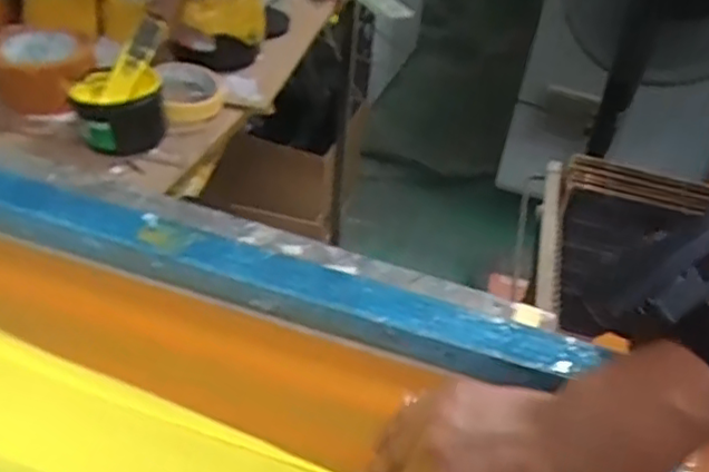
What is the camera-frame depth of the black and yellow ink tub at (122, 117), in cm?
73.2
